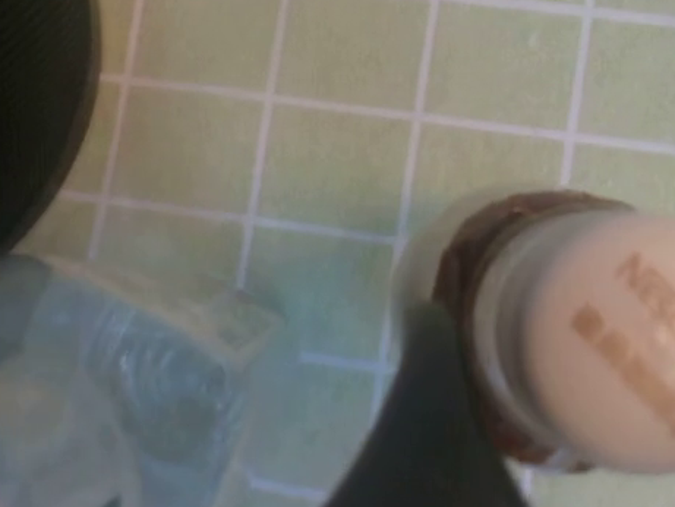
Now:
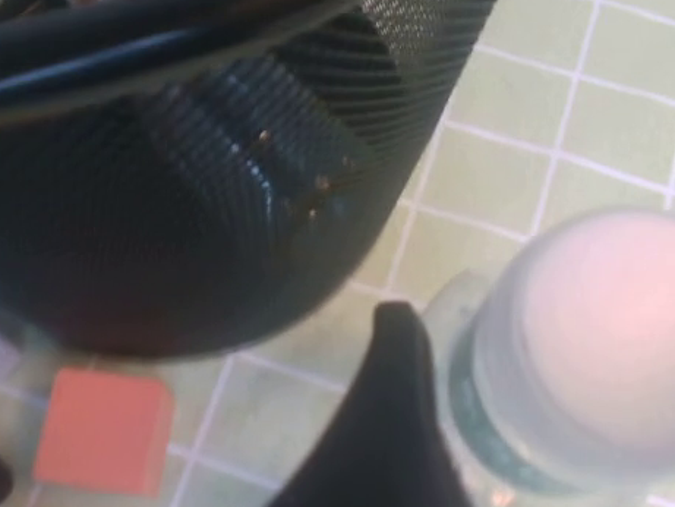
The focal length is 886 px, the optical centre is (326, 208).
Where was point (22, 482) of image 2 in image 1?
out of view
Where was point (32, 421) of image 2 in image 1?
out of view
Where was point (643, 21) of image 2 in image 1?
out of view
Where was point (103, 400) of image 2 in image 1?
out of view
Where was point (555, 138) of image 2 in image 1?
out of view
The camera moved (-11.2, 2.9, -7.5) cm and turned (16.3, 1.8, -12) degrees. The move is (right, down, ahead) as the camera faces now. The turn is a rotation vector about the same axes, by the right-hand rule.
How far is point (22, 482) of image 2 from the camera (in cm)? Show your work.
Match in image 1: out of view, so can't triangulate
Depth by eye ≈ 32.7 cm
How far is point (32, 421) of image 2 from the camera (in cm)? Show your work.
Match in image 1: out of view, so can't triangulate
Depth by eye ≈ 33.4 cm
